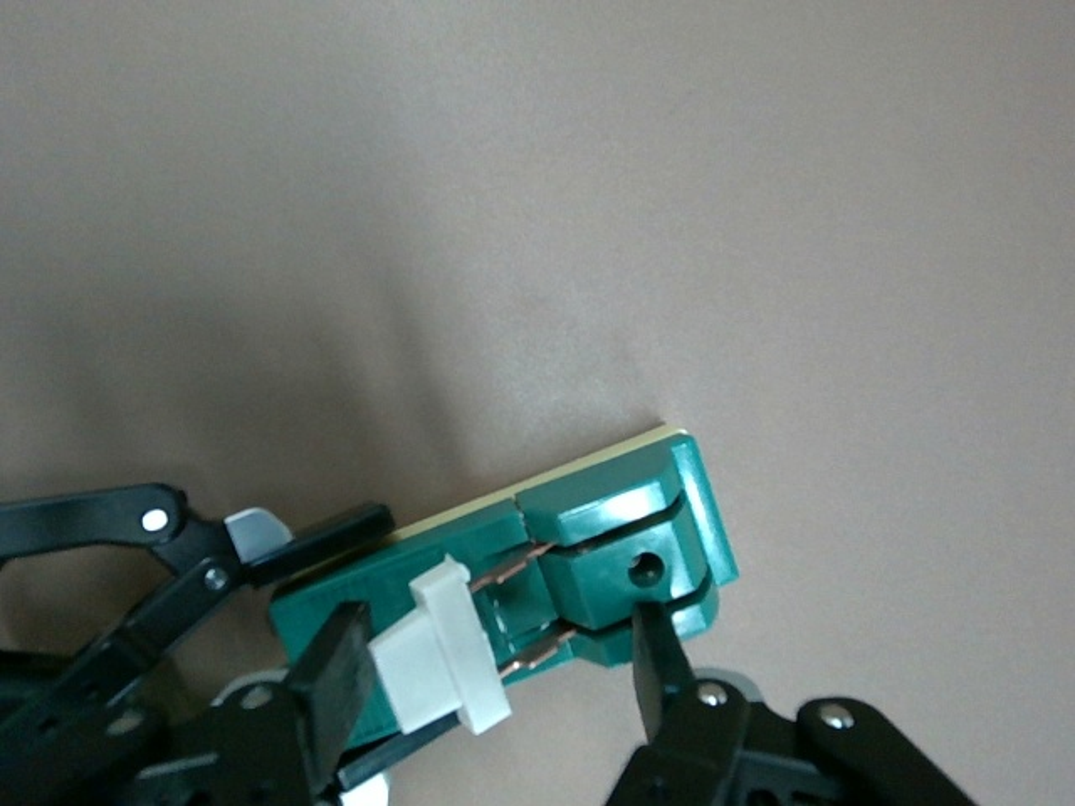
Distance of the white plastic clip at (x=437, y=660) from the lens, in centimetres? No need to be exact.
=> 15 centimetres
